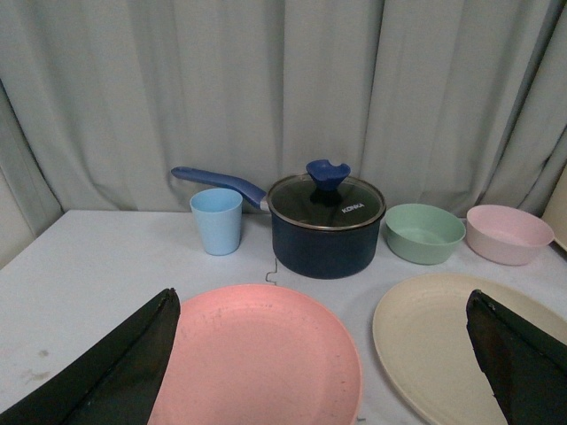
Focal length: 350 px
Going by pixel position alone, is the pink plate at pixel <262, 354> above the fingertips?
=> No.
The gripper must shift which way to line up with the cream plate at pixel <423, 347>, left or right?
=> Easy: right.
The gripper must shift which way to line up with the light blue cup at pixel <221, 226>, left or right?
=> Easy: left.
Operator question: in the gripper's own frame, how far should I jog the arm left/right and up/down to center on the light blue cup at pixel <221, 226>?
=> It's 0.10 metres to the left and 0.20 metres down.
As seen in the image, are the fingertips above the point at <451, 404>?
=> Yes.
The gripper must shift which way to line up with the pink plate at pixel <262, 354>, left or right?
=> Easy: left.
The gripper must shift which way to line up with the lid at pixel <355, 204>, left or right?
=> Easy: right.
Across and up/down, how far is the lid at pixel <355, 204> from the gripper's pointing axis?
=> The sideways and vertical offset from the gripper's axis to the lid at pixel <355, 204> is 0.09 metres to the right and 0.16 metres down.
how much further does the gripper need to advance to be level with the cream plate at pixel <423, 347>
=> 0.19 metres from the fingertips.
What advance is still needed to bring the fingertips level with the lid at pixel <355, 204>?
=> 0.36 metres or so.
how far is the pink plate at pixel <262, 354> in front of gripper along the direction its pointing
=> Approximately 0.18 metres.
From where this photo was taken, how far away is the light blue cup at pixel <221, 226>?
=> Roughly 0.51 metres from the viewpoint.
